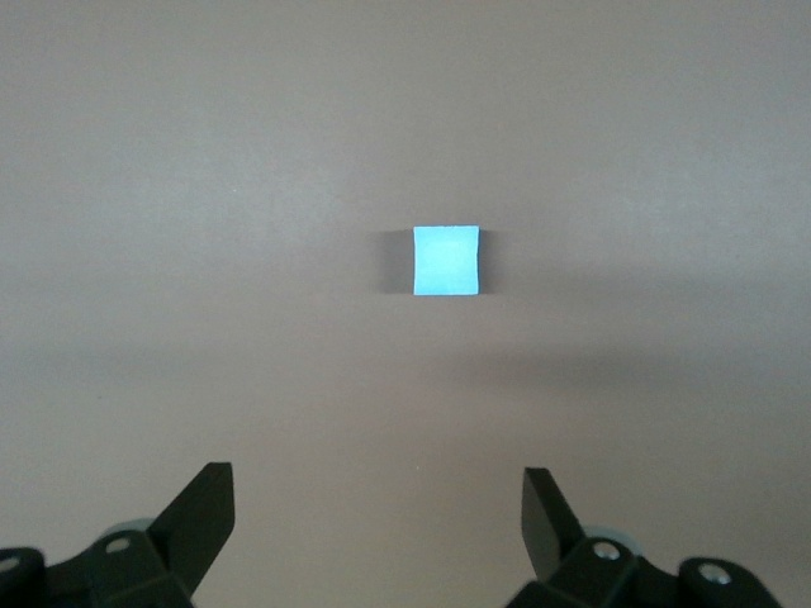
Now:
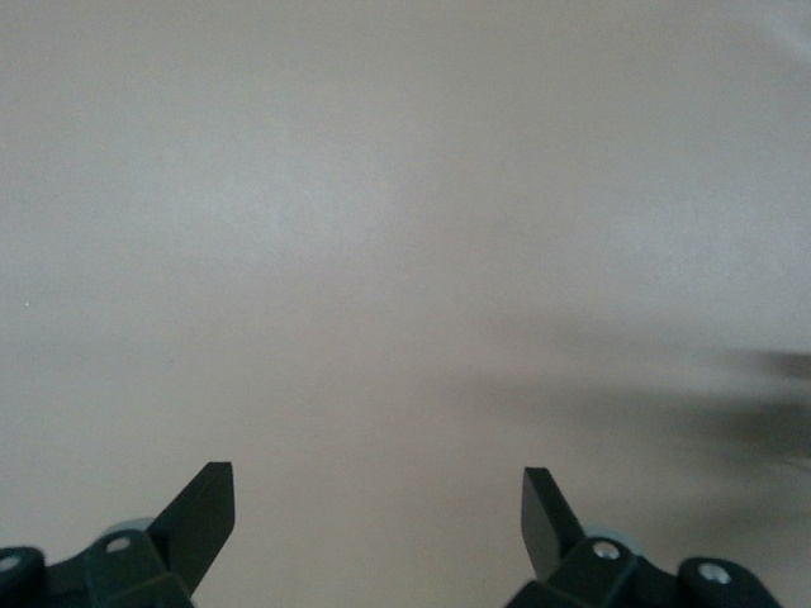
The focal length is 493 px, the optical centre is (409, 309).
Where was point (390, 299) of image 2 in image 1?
[345, 308]
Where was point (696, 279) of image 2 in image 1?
[699, 260]
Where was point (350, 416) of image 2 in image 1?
[310, 445]
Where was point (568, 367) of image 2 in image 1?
[556, 373]
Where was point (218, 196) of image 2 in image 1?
[132, 202]
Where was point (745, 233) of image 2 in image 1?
[754, 202]
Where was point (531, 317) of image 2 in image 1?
[510, 317]
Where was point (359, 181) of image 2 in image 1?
[296, 172]
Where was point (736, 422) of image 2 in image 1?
[754, 421]
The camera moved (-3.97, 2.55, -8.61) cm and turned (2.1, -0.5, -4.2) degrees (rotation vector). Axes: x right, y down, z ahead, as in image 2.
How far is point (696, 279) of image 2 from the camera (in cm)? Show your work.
Same point in image 1: (699, 260)
Lens distortion: small
With the camera's turn undone = (699, 260) rotated by (-2.1, 0.5, 4.2) degrees = (706, 300)
Disparity in y = 300 − 279 = 21 px
Pixels from centre = 300 − 309 = -9 px
Depth = (focal length × move down − pixels from centre × move ahead) / disparity = (493 × 2.55 − (-9) × (-8.61)) / 21 = (1257.15 − 77.49) / 21 = 1179.66 / 21 = 56.2 cm
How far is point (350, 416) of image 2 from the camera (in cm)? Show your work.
Same point in image 1: (310, 445)
Lens distortion: small
With the camera's turn undone = (310, 445) rotated by (-2.1, 0.5, 4.2) degrees = (303, 457)
Disparity in x = 303 − 350 = -47 px
Pixels from centre = 303 − 409 = -106 px
Depth = (focal length × move right − pixels from centre × move ahead) / disparity = (493 × (-3.97) − (-106) × (-8.61)) / (-47) = (-1957.21 − 912.66) / (-47) = -2869.87 / (-47) = 61.1 cm
